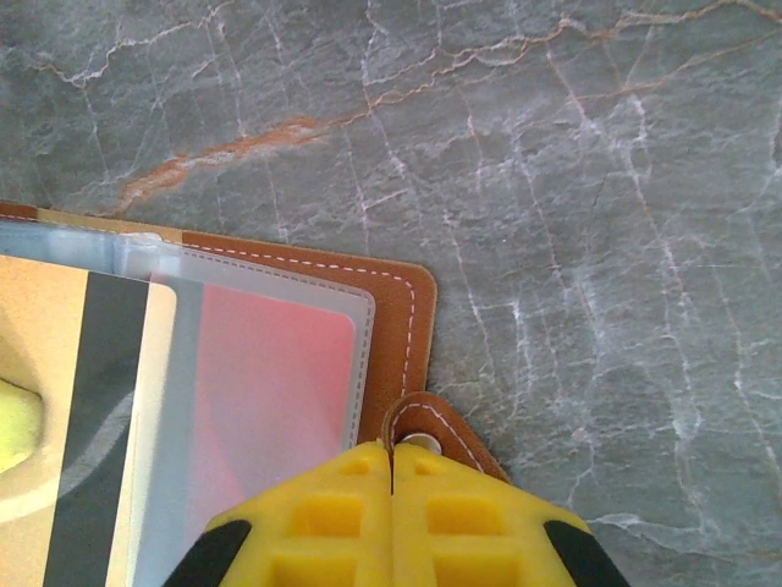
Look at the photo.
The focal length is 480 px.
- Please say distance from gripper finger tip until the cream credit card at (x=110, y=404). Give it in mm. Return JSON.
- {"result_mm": 69}
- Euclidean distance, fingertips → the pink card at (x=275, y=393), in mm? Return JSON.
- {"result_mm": 30}
